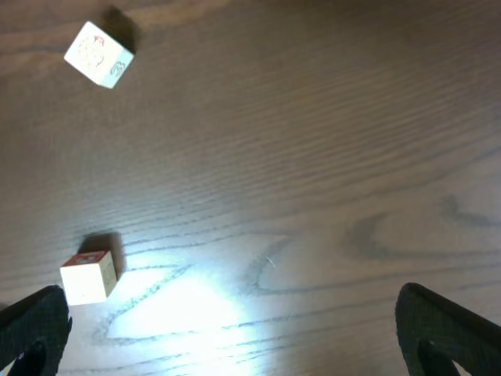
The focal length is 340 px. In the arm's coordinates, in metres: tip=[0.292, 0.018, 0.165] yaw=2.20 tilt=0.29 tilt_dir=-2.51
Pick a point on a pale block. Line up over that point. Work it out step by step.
Pale block: at (98, 56)
Spot straight below the gripper: (227, 200)
Gap right in the image: about -0.086 m
Gap up in the image: about 0.103 m
Image right, in the arm's axes = (cos(yaw), sin(yaw)) = (cos(2.20), sin(2.20)) = (-0.589, 0.808)
Image up, in the arm's axes = (-sin(yaw), cos(yaw)) = (-0.808, -0.589)
Move = gap right * image right + gap up * image up = -0.086 * (-0.589, 0.808) + 0.103 * (-0.808, -0.589) = (-0.033, -0.130) m
Goal = tip + move = (0.292, 0.018) + (-0.033, -0.130) = (0.259, -0.112) m
Distance to move = sqrt((-0.033)^2 + (-0.130)^2) = 0.134 m
Lined up already (within 0.02 m)? 0.134 >= 0.02, so no
